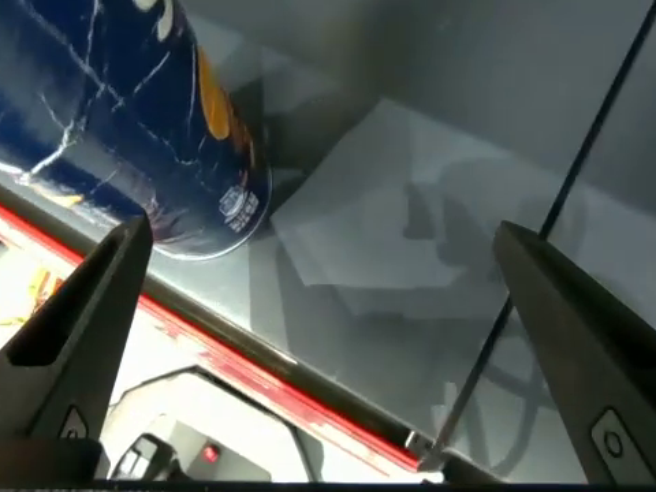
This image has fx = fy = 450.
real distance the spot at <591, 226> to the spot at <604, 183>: 2 centimeters
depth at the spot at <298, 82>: 23 centimeters
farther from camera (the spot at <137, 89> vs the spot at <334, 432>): The spot at <334, 432>
